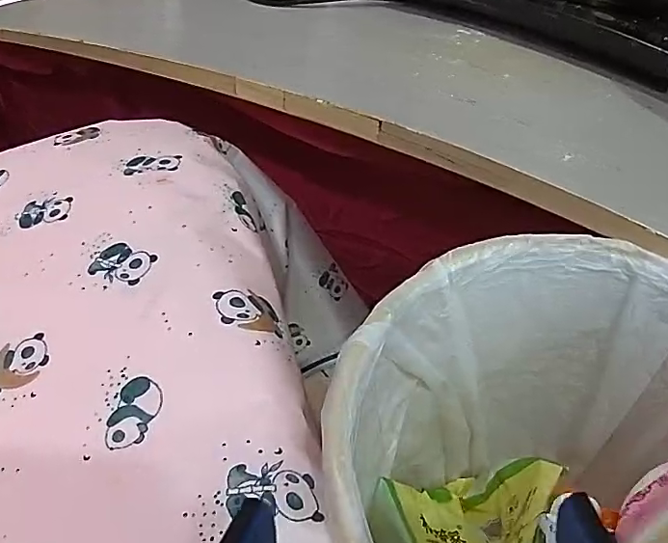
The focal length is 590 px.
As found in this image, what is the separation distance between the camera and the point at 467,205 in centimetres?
36.5

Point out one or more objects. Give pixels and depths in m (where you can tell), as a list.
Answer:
- green wrapper (460, 533)
- bin (603, 322): 0.300 m

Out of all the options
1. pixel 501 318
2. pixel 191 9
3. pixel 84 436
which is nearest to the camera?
pixel 84 436

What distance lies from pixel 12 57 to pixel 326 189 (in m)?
0.45

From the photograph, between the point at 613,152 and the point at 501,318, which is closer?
the point at 501,318

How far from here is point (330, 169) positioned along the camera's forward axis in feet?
1.46

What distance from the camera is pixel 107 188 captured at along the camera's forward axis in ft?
1.08

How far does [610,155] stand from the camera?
0.33 m

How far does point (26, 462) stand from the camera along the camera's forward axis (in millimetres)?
205

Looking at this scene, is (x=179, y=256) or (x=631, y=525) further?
(x=179, y=256)

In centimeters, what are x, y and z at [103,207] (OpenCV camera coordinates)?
(-13.0, -3.8, 31.7)

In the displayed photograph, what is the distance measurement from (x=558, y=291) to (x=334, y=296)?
10.30 inches

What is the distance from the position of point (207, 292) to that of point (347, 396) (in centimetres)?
8.7

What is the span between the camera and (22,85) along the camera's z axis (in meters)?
0.66

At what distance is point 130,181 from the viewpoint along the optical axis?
33.3 centimetres

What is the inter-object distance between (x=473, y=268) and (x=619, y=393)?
0.439 ft

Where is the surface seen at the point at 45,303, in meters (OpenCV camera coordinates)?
(-0.142, 0.012, 0.267)

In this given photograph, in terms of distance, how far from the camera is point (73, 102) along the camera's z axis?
22.95 inches
